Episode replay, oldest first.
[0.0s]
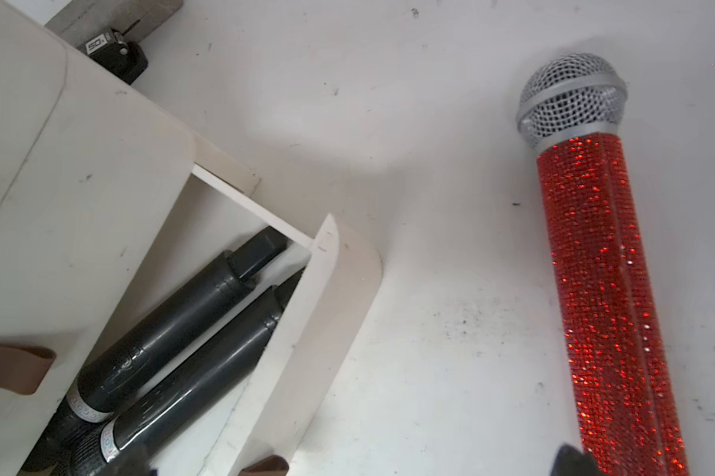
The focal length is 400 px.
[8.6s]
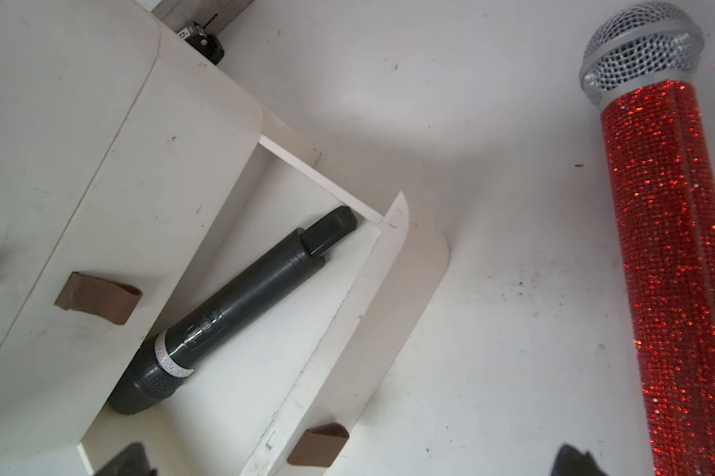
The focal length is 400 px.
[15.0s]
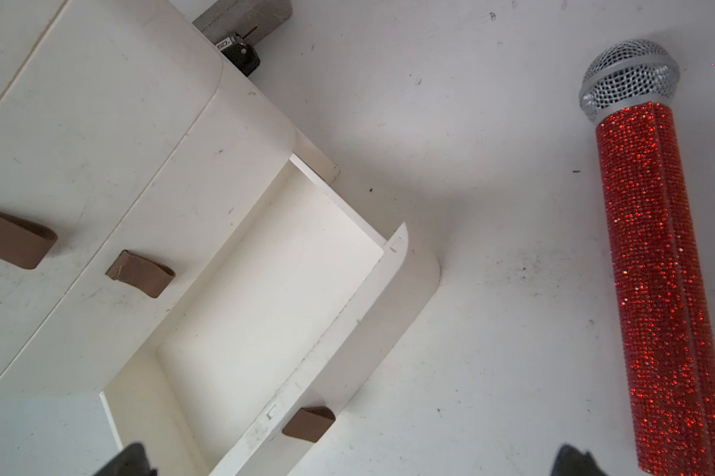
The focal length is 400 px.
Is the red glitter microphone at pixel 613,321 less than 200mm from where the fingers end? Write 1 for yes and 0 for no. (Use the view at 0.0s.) 1
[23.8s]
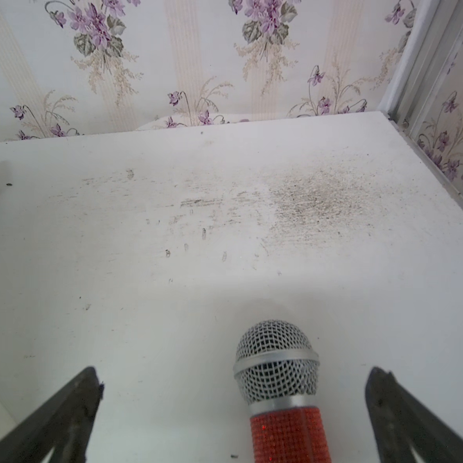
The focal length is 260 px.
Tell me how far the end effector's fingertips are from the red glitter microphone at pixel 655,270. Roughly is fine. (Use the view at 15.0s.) about 204mm
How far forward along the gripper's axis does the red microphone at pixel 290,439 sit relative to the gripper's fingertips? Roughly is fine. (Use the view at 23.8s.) about 10mm
